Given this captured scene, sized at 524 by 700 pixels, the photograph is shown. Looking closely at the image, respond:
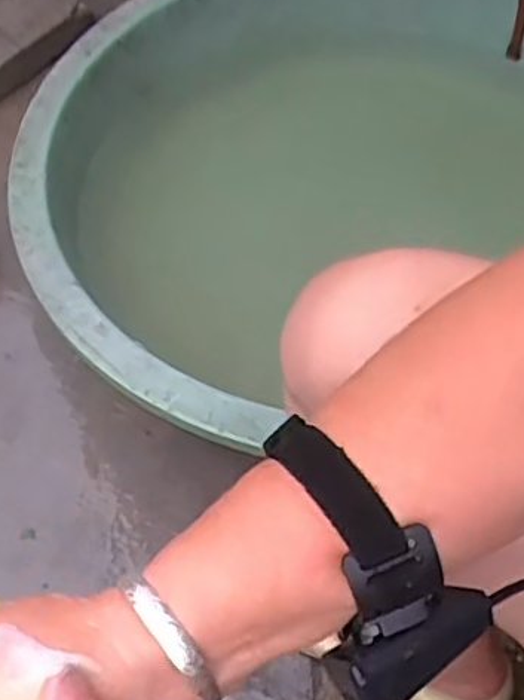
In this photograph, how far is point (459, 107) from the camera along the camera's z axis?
3.772 feet

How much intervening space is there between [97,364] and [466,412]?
48.3cm

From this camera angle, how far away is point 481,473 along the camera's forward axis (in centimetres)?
32.2

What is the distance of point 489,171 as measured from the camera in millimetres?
1208

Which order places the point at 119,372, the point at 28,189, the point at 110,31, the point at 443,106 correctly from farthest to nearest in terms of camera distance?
the point at 443,106 > the point at 110,31 > the point at 28,189 > the point at 119,372

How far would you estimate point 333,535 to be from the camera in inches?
12.35

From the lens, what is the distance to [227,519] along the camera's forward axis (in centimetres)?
31.9

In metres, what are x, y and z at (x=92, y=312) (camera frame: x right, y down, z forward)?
(-0.152, -0.033, 0.770)

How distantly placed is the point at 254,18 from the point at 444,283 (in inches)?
29.52

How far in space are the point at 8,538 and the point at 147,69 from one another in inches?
21.42

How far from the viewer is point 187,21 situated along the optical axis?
98.5 centimetres

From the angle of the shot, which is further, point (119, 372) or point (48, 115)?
point (48, 115)

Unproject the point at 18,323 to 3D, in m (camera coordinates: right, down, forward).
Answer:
(-0.277, -0.030, 0.973)

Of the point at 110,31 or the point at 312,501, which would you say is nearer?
the point at 312,501

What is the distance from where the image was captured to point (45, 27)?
1.135 m

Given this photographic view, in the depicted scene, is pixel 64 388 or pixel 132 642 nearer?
pixel 132 642

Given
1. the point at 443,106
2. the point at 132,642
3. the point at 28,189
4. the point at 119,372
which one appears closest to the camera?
the point at 132,642

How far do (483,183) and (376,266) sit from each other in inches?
33.86

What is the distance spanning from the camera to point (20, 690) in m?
0.287

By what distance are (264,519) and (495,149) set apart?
98.2 centimetres

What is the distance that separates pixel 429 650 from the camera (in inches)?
13.72

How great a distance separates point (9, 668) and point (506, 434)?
0.196 meters

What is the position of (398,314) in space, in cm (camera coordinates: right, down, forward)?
(6.3, -1.6, 40.2)
